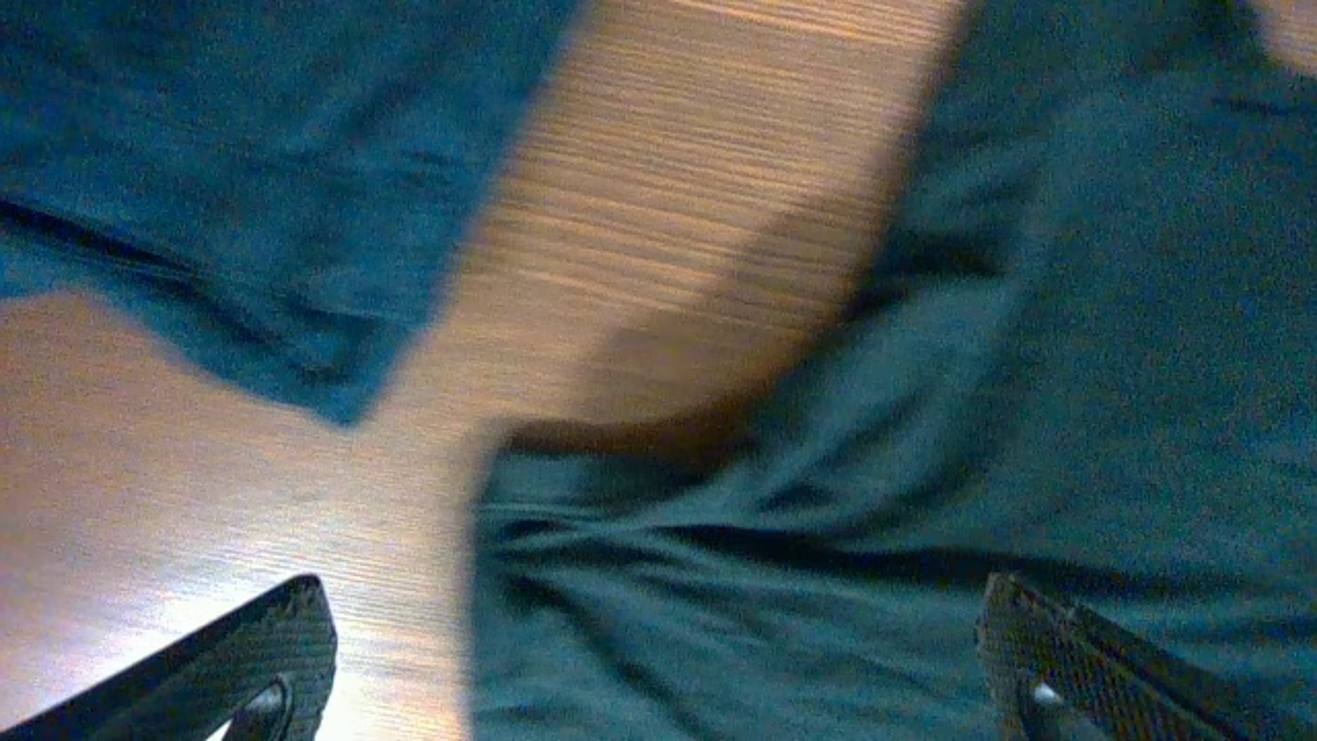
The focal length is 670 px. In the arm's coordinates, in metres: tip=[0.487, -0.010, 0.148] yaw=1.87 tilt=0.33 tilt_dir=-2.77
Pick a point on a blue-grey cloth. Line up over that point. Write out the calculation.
Blue-grey cloth: pixel (254, 145)
Spot straight below the gripper: (668, 411)
Offset right in the image ≈ -0.127 m
Offset up in the image ≈ 0.088 m
Image right, in the arm's axes = (cos(yaw), sin(yaw)) = (cos(1.87), sin(1.87)) = (-0.295, 0.956)
Image up, in the arm's axes = (-sin(yaw), cos(yaw)) = (-0.956, -0.295)
Move = offset right × image right + offset up × image up = -0.127 × (-0.295, 0.956) + 0.088 × (-0.956, -0.295) = (-0.047, -0.147) m
Target = tip + move = (0.487, -0.010) + (-0.047, -0.147) = (0.440, -0.157) m
Length of the move = √((-0.047)² + (-0.147)²) = 0.154 m
Lined up already (within 0.02 m)? 0.154 ≥ 0.02, so no
